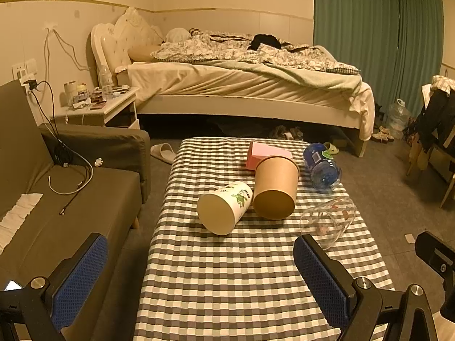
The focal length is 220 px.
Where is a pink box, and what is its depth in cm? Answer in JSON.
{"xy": [258, 151], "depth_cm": 45.7}
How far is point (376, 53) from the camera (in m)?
2.168
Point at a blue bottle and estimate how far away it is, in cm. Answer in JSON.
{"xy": [324, 173], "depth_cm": 41.0}
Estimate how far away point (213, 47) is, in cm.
159.0
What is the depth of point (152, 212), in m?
1.097
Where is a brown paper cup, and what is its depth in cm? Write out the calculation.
Pixel: (276, 173)
Edge pixels: (274, 220), (278, 155)
Apparent span = sqrt((278 - 274)**2 + (220 - 155)**2) = 65 px
Real span ~ 11.4 cm
Depth = focal length * real span / apparent span = 220 * 11.4 / 65 = 38.6 cm
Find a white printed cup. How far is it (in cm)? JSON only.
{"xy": [222, 207], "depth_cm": 32.1}
